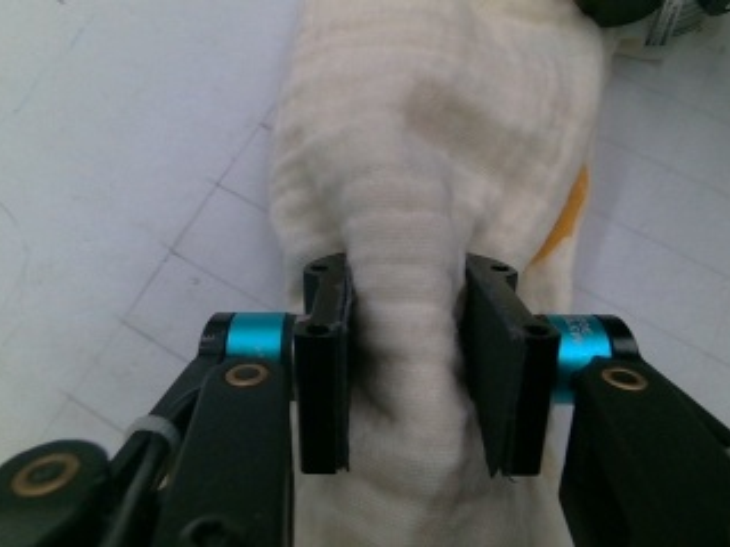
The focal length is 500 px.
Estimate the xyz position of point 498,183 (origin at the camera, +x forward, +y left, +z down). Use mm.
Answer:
(101, -27, -18)

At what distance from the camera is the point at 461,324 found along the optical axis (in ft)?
0.29

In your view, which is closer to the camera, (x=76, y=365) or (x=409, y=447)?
(x=409, y=447)

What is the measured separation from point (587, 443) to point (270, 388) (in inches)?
1.64

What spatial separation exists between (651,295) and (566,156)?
4.0cm

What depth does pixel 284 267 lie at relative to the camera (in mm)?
108

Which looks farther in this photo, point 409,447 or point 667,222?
point 667,222

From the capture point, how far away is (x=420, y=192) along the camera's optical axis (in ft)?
0.29

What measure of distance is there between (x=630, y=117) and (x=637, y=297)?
4.8cm

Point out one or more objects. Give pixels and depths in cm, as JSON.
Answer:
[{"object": "cloth", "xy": [434, 137], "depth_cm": 9.9}]

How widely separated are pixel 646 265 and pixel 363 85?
3.09 inches

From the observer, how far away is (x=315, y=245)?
0.10 meters

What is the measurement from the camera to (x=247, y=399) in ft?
0.21

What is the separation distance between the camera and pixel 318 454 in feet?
0.23

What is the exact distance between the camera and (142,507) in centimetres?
5.4

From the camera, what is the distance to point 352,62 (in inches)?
3.94

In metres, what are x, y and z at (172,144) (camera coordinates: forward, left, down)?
(0.125, 0.049, -0.033)

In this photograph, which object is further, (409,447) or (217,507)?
(409,447)
